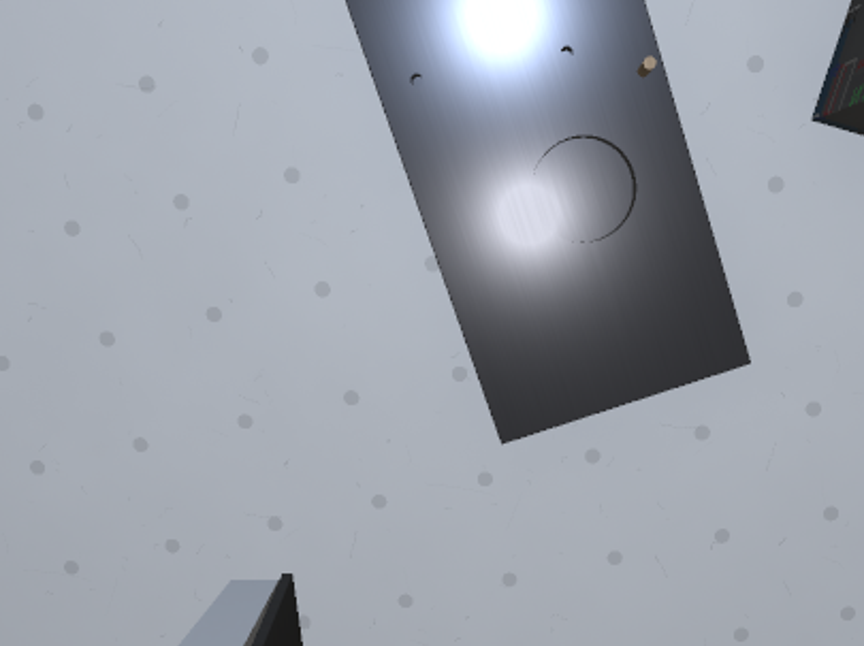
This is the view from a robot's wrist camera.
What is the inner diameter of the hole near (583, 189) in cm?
3.9 centimeters.
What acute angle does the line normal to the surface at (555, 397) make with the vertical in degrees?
0°.
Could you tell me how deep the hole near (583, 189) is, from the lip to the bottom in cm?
0.9 centimeters.
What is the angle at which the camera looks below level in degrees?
81°.
